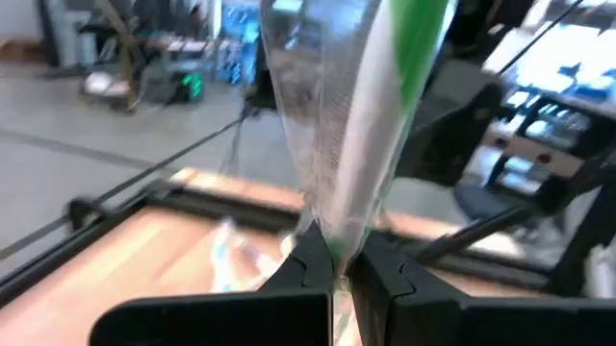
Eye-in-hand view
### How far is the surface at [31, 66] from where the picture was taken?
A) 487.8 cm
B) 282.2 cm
A

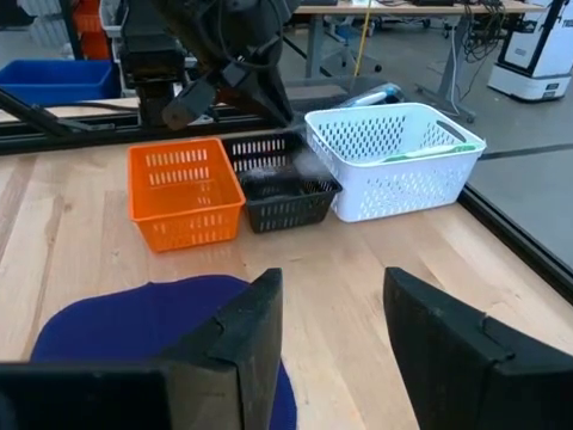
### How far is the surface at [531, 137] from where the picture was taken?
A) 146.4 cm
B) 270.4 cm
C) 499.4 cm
B

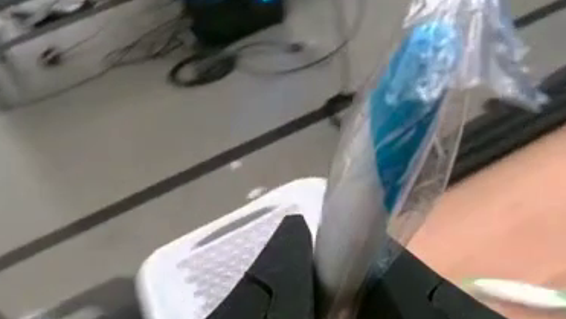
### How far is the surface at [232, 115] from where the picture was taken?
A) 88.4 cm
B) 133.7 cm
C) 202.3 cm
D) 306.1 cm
C

